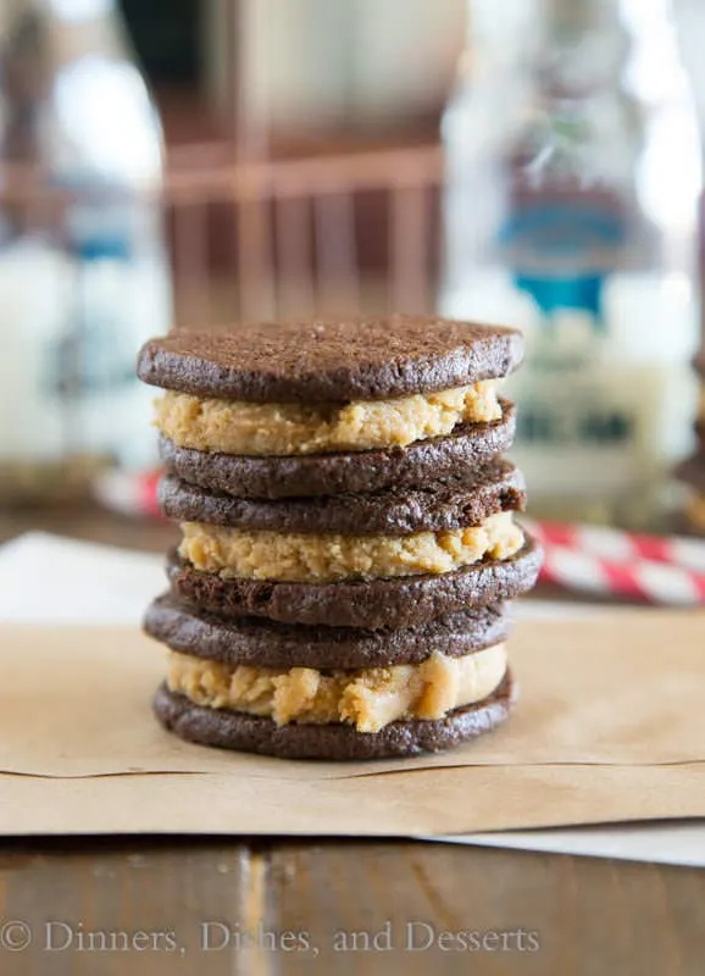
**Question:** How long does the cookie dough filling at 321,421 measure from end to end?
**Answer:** My estimate is 5.5 centimeters.

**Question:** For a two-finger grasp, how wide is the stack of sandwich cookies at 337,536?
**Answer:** Somewhere near 5.8 centimeters.

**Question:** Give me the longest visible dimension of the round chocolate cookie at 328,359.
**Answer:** Best guess, 6.3 centimeters.

